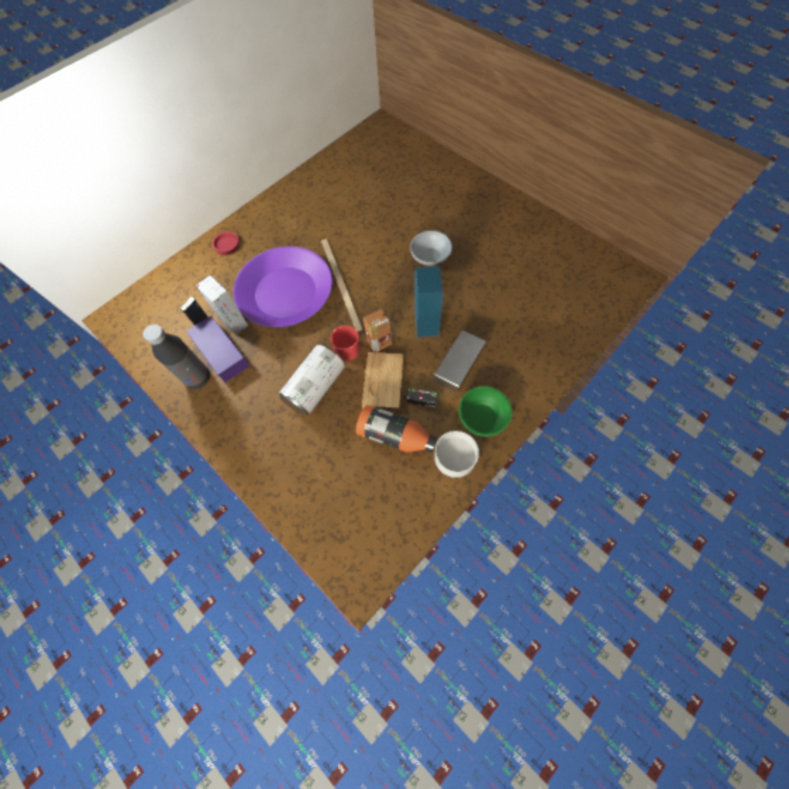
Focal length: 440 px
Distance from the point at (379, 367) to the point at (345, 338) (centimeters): 9.8 centimetres
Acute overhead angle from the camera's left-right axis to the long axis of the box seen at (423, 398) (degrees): 11°
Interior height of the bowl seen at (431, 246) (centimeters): 2.7 centimetres
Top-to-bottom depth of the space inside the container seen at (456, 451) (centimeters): 2.5 centimetres
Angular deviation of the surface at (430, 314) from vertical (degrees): 0°
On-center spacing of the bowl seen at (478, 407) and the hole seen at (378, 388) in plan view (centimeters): 20.0 centimetres
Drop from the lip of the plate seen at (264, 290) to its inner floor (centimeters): 2.3 centimetres
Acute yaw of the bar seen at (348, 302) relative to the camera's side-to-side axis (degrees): 70°
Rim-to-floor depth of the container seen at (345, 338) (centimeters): 4.1 centimetres
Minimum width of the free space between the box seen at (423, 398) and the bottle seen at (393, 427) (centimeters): 4.0 centimetres
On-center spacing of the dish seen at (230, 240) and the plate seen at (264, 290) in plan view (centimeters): 20.0 centimetres
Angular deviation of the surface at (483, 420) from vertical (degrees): 89°
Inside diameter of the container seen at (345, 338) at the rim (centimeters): 5.0 centimetres
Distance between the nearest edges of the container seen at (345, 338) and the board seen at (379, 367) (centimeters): 1.9 centimetres
